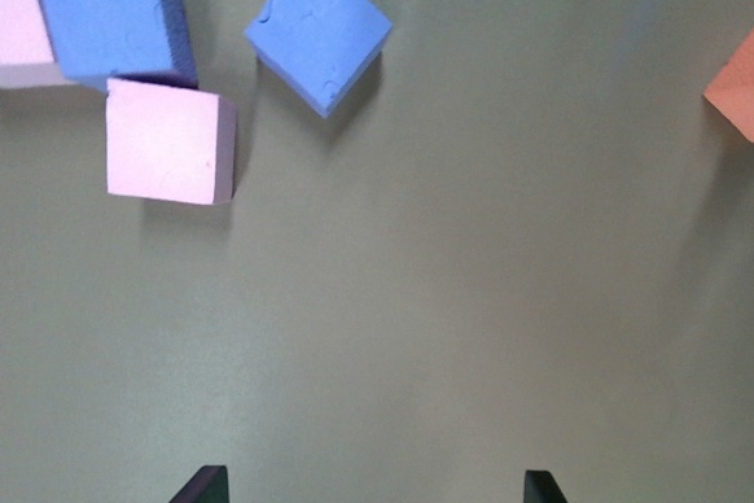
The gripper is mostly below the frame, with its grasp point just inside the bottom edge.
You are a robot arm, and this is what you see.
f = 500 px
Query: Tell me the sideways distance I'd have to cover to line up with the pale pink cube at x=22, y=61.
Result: Approximately 20.0 cm left.
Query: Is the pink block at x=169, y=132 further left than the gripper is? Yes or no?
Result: yes
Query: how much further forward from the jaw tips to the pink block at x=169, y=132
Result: Still 13.6 cm.
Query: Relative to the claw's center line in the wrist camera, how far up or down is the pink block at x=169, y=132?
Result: That's 15.1 cm up, gripper frame.
